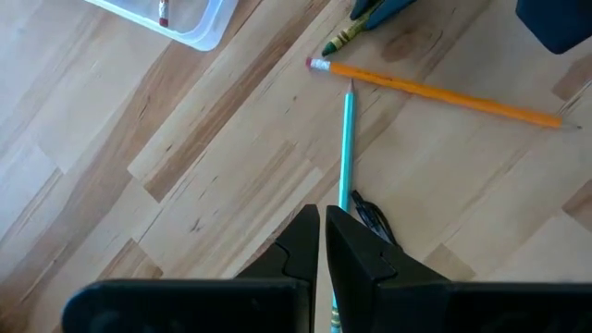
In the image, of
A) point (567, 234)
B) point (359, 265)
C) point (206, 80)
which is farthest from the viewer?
point (206, 80)

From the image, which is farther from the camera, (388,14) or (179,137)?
(179,137)

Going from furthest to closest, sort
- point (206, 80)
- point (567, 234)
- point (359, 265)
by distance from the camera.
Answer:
point (206, 80) > point (567, 234) > point (359, 265)

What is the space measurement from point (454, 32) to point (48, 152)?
36.0 centimetres

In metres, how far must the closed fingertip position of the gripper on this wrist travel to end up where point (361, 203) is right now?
0.115

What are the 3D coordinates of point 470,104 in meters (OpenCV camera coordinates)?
(0.122, -0.045, 0.210)

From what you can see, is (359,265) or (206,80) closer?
(359,265)

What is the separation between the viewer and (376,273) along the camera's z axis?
2.39 inches

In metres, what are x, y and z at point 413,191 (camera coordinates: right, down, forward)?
(0.083, 0.017, 0.216)

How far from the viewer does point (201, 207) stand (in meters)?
0.245

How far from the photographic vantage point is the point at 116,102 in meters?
0.264

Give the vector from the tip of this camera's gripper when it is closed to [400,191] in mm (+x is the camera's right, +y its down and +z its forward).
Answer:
(65, -2, 108)

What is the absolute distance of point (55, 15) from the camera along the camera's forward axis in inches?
10.98

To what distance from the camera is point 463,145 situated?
211 millimetres

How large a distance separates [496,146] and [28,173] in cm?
39.9

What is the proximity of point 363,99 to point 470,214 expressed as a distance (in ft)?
0.365

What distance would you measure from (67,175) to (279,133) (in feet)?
0.661

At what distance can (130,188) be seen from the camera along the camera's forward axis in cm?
25.8

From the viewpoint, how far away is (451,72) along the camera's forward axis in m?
0.214

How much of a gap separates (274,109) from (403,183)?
0.372 feet

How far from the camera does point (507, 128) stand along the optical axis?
0.676 ft

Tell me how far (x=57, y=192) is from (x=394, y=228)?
29.6 centimetres

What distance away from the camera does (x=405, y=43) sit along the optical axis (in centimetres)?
22.0

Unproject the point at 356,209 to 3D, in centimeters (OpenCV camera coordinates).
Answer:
(4.3, 3.0, 22.0)

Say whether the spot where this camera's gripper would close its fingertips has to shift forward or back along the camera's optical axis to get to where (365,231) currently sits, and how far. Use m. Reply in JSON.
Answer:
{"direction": "back", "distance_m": 0.026}

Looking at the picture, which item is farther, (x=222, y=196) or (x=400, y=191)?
(x=222, y=196)

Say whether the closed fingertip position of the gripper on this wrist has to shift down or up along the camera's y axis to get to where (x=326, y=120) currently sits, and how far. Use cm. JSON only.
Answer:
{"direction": "up", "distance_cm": 5.6}
